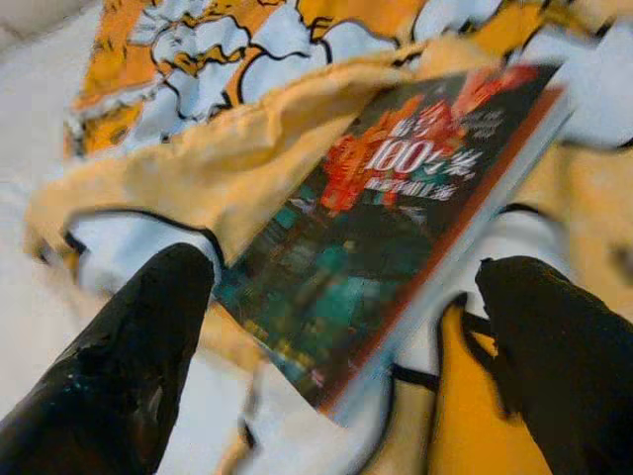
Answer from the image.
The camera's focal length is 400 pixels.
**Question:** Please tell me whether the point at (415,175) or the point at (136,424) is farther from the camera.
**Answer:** point at (415,175)

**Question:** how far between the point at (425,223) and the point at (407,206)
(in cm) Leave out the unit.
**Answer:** 2

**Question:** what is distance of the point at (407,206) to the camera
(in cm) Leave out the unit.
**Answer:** 20

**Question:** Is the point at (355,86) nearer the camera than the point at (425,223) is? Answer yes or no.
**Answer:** no

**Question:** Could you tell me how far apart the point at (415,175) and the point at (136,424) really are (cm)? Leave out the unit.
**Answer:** 18

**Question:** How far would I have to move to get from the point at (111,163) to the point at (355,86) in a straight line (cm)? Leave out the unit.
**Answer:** 18

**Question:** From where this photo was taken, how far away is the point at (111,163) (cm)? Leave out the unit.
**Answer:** 29

